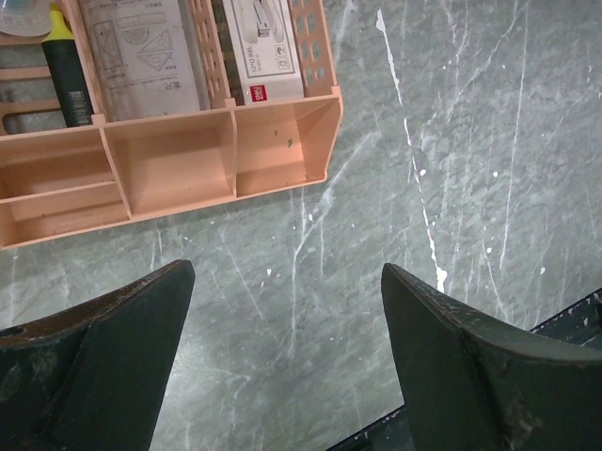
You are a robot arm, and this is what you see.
| pixel (312,218) distance from viewpoint | 36.9 centimetres |
| pixel (211,334) distance from viewpoint | 34.1 centimetres |
| pixel (400,159) distance from viewpoint | 40.1 centimetres |
| pixel (401,185) distance from viewpoint | 40.4 centimetres |
| pixel (556,18) distance from viewpoint | 47.3 centimetres |
| pixel (59,349) distance from viewpoint | 7.0 centimetres |
